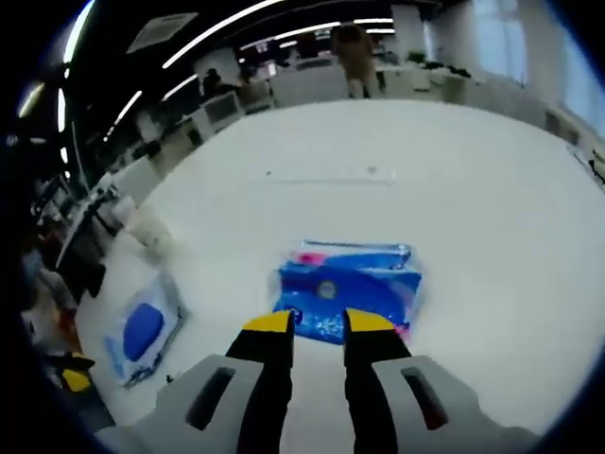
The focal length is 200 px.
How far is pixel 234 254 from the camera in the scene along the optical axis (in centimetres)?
25.3

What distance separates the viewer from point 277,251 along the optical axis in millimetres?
243

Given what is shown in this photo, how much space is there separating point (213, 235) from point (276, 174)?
0.551ft

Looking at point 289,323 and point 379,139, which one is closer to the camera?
point 289,323

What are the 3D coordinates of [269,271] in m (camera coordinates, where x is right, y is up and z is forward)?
(-0.048, -0.058, 0.223)

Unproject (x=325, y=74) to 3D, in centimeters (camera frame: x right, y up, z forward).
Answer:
(8.4, 90.4, 98.5)

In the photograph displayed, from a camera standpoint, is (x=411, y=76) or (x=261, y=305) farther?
(x=411, y=76)

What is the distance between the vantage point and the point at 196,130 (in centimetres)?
354.4

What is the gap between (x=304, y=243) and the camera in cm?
24.2

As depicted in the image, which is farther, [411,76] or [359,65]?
[411,76]

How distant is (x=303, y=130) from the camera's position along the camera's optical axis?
527 millimetres

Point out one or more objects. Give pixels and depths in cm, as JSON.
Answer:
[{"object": "blue tissue packet", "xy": [351, 288], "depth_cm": 17.1}]

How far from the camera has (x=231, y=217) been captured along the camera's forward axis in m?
0.31

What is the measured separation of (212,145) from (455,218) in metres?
0.82

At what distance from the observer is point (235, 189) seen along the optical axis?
0.37 m

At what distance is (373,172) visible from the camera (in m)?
0.31

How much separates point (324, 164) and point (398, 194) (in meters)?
0.16

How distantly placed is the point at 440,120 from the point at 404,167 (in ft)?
1.08
